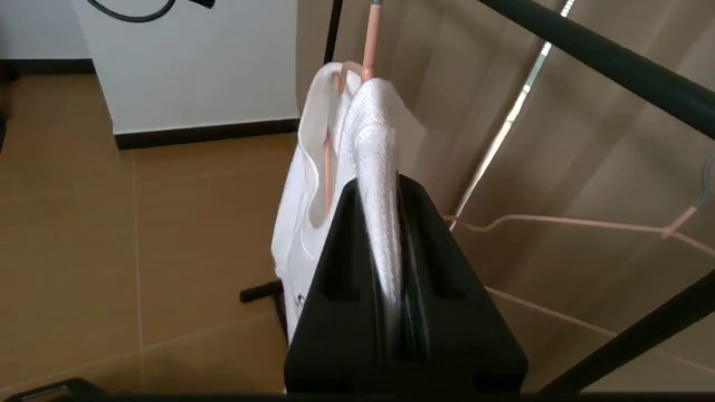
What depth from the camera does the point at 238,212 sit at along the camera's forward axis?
1.653 m

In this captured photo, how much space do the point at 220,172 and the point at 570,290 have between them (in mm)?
1600

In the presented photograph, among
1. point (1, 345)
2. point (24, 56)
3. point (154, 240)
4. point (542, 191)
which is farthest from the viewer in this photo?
point (24, 56)

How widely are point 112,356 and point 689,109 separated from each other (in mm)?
1414

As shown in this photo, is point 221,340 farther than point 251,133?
No

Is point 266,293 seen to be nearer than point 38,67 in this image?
Yes

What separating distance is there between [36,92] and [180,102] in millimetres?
951

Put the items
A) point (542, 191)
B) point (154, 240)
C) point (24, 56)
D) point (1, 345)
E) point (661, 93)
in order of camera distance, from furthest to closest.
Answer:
point (24, 56), point (154, 240), point (1, 345), point (542, 191), point (661, 93)

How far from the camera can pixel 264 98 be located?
76.58 inches

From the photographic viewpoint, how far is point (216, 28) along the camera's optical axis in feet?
5.053

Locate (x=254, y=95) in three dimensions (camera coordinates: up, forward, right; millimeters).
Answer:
(567, 1889, -545)

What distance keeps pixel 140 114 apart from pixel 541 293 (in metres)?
1.744

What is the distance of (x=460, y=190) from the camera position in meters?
0.872

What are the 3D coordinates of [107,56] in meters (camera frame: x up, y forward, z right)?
(0.583, 1.405, -0.993)

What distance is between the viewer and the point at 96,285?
1.245 metres

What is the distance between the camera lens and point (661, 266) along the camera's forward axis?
20.59 inches

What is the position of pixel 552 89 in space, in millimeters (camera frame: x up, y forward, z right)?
(196, 619, 337)

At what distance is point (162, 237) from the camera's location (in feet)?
4.776

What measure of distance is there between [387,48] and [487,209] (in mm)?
565

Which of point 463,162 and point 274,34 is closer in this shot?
point 463,162

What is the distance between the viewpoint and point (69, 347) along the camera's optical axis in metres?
1.088

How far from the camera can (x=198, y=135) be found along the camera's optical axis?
6.126ft

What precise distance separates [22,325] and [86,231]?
393 mm
